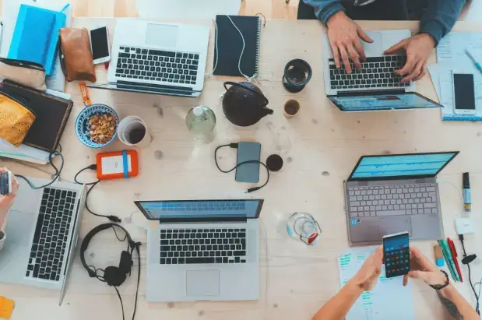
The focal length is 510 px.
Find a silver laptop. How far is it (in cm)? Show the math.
Position in the image: (202, 249)
Edges: (147, 249), (258, 251)
Apparent span = √((258 − 147)² + (251 − 249)²) = 111 px
Real span ≈ 34.1 cm
Distance = focal length × real span / apparent span = 510 × 34.1 / 111 = 156.7 cm
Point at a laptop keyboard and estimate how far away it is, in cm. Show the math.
Position in the image: (51, 234)
Edges: (41, 278), (61, 189)
Apparent span = √((61 − 41)² + (278 − 189)²) = 91 px
Real span ≈ 27.7 cm
Distance = focal length × real span / apparent span = 510 × 27.7 / 91 = 155.2 cm
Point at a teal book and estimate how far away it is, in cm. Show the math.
Position in the image: (36, 36)
Edges: (33, 61), (40, 8)
Apparent span = √((40 − 33)² + (61 − 8)²) = 53 px
Real span ≈ 17.5 cm
Distance = focal length × real span / apparent span = 510 × 17.5 / 53 = 168.4 cm
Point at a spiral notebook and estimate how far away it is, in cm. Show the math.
Position in the image: (236, 45)
Edges: (233, 75), (241, 15)
Apparent span = √((241 − 233)² + (75 − 15)²) = 61 px
Real span ≈ 20.1 cm
Distance = focal length × real span / apparent span = 510 × 20.1 / 61 = 168.0 cm
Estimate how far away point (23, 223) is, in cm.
154.8
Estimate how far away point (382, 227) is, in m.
1.602
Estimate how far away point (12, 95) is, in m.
1.604
